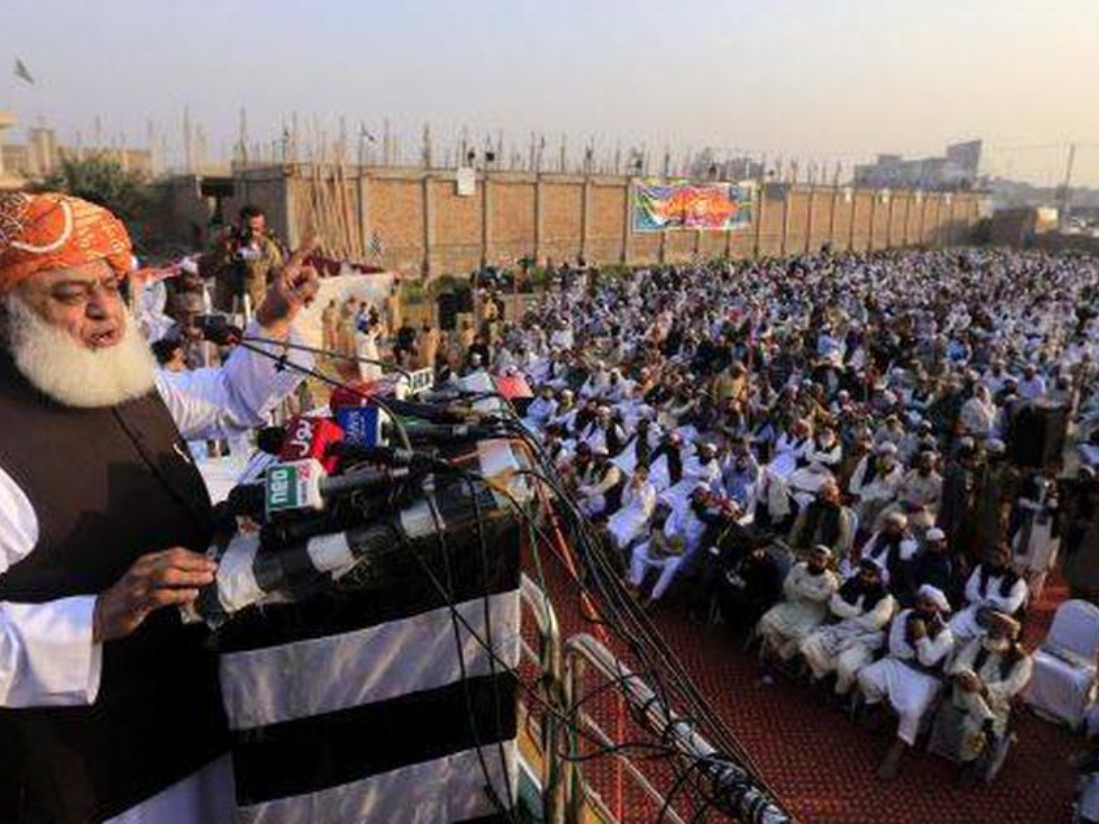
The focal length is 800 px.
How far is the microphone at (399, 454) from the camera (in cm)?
156.6
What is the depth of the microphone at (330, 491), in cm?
155.7
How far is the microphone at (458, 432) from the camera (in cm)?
183.0
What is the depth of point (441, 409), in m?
1.896
